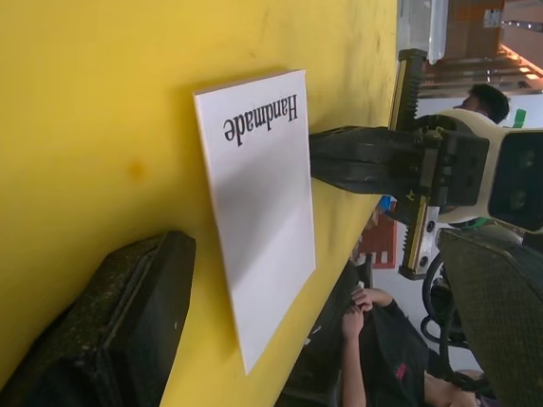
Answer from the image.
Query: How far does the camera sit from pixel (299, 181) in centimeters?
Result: 14.3
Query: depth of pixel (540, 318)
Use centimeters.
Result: 6.1
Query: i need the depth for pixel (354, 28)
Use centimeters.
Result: 23.3
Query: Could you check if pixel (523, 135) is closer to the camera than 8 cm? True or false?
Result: False
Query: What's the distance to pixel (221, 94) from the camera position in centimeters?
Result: 9.2
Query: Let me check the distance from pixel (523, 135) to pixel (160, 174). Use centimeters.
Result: 16.2
